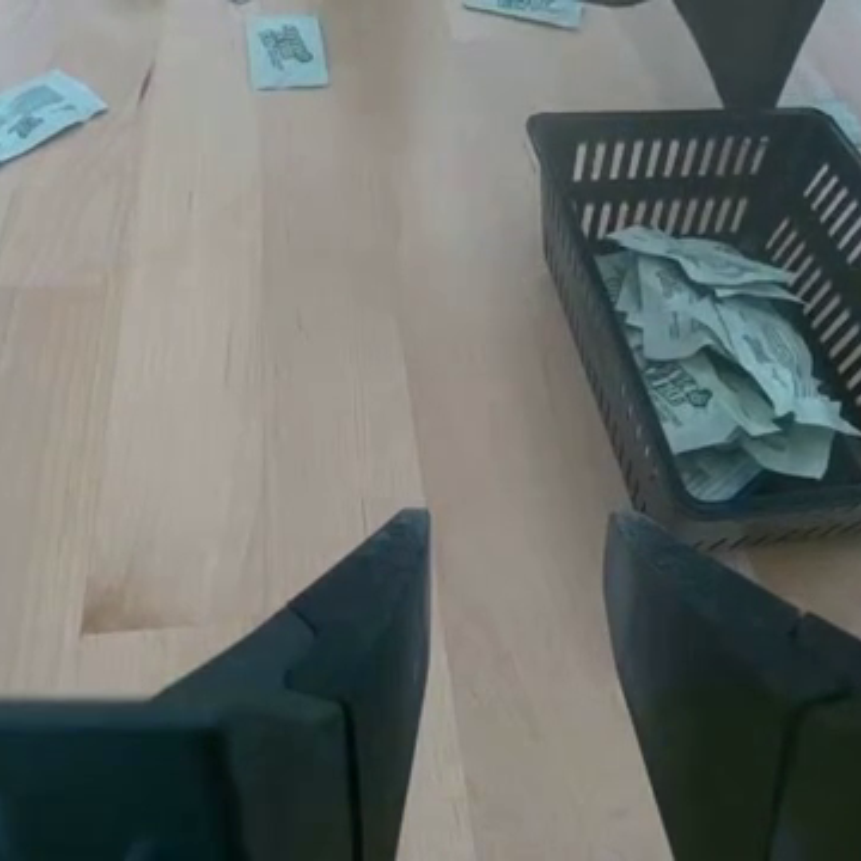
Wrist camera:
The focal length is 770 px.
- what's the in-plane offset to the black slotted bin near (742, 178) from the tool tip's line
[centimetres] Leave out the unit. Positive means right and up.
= [9.8, 4.3]
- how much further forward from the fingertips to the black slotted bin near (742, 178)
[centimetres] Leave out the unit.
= 20.6
